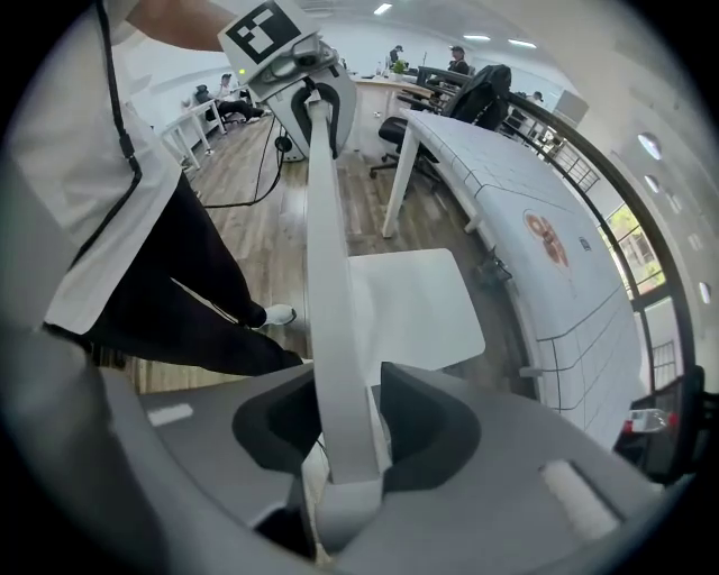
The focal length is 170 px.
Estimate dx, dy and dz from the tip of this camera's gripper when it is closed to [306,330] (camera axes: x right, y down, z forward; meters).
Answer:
(-0.279, 0.208, 0.760)

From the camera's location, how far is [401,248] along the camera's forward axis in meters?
1.11

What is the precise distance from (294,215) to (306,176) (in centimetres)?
52.0

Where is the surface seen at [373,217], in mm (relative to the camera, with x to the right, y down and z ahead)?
(103, -480, 1212)

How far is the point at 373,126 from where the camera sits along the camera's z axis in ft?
6.80

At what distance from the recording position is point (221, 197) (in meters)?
1.27

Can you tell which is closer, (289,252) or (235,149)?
(289,252)

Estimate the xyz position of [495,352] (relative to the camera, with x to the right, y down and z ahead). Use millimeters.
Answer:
(847, 437, 844)

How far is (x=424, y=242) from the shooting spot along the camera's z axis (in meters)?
1.14

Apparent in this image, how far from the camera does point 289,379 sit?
0.07 meters

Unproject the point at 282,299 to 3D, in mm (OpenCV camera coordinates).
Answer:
(-443, 100, 926)

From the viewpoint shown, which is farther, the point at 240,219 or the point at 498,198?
the point at 240,219

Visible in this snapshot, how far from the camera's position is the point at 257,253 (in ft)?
3.41

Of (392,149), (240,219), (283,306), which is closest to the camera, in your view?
(283,306)

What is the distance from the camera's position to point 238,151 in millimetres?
1694

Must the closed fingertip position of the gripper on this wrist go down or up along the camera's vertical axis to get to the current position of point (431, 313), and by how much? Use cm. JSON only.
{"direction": "down", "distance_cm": 5.0}

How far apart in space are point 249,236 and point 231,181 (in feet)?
3.11

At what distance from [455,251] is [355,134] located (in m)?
1.80

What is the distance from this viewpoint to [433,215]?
1261mm

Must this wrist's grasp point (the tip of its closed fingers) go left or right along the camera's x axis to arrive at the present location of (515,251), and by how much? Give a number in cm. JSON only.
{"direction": "right", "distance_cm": 27.5}

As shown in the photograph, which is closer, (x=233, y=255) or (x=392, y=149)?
(x=233, y=255)

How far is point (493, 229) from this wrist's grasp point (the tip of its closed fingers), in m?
0.35

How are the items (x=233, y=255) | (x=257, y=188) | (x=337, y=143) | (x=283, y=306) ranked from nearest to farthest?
1. (x=337, y=143)
2. (x=283, y=306)
3. (x=233, y=255)
4. (x=257, y=188)

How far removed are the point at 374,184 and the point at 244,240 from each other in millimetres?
1160

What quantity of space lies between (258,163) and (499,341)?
8.954 ft

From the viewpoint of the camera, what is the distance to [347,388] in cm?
6.5

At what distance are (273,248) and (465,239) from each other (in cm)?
141.3
